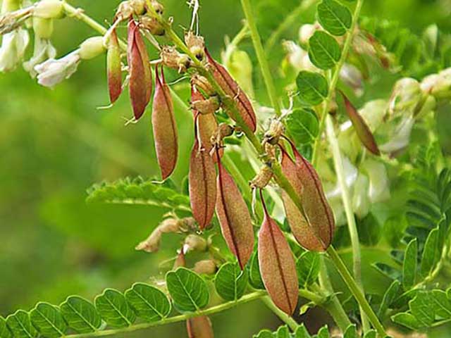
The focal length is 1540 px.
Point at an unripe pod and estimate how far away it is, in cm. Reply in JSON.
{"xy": [165, 127], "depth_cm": 35.3}
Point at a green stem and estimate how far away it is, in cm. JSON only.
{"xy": [347, 210], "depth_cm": 40.9}
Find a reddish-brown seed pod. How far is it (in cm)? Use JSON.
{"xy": [277, 265], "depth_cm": 35.2}
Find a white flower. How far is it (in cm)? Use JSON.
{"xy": [57, 69], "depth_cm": 38.2}
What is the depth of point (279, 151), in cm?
35.8
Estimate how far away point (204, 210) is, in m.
0.352
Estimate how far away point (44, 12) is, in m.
0.389
